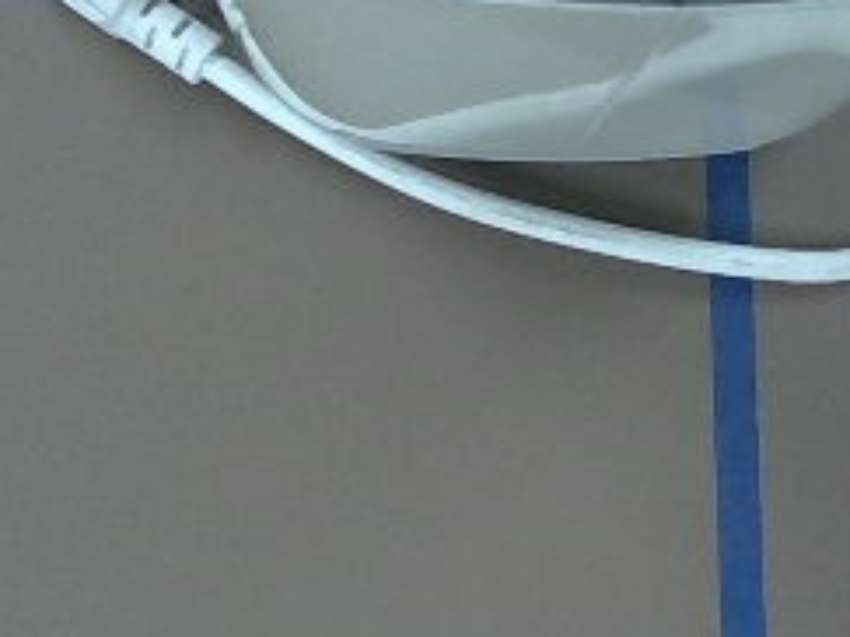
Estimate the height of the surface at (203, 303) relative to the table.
0.000 meters.
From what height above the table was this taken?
0.381 meters.
